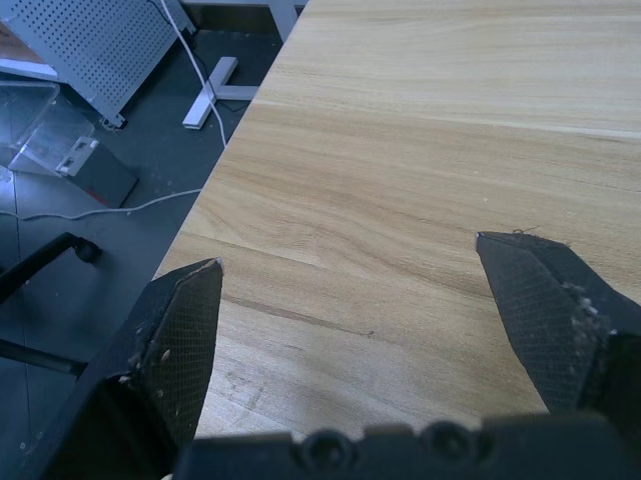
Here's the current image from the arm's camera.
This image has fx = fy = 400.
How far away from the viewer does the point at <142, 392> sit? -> 6.2 centimetres
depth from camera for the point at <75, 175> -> 96.4 centimetres
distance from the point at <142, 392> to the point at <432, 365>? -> 10.1 centimetres
